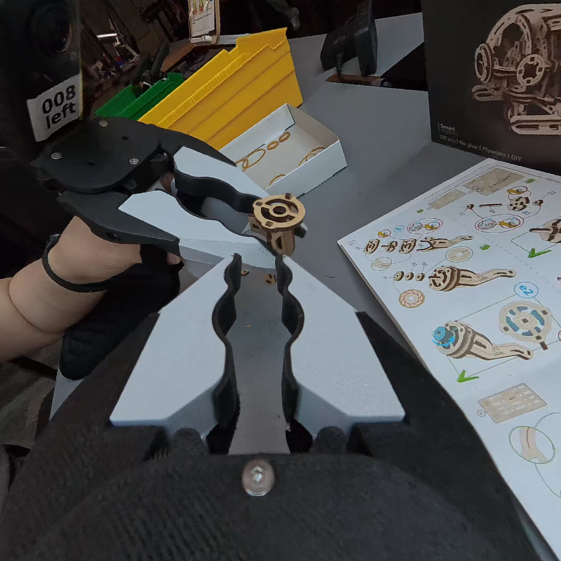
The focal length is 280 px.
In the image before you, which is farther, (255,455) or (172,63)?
(172,63)

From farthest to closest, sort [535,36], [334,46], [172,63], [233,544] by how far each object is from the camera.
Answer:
[172,63] > [334,46] > [535,36] > [233,544]

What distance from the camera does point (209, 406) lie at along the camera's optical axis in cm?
6.8

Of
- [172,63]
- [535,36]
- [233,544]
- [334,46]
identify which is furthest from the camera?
[172,63]

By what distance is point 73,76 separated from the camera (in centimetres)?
14.6

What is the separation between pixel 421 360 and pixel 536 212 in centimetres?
12.1

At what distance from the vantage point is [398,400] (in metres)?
0.069

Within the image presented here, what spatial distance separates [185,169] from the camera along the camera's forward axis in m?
0.178

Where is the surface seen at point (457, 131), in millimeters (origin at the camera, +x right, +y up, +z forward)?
(153, 130, 257)

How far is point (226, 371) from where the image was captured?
7.4 centimetres

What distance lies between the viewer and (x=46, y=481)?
50 mm

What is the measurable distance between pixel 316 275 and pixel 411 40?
1.416ft

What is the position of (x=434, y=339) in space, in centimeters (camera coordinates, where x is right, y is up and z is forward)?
(8.9, -3.5, 17.1)

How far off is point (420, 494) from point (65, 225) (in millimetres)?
1600

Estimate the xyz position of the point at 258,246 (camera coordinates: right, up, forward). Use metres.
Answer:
(-0.014, 0.019, 0.160)

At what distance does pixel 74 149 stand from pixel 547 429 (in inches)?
11.32

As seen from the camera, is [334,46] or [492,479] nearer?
[492,479]

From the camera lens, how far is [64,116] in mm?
159

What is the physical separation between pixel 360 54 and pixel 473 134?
26.5 cm

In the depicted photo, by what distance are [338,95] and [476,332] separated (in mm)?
421

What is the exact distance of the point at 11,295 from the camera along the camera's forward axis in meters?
0.313

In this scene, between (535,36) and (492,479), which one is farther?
(535,36)

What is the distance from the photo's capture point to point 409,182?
27.3 centimetres
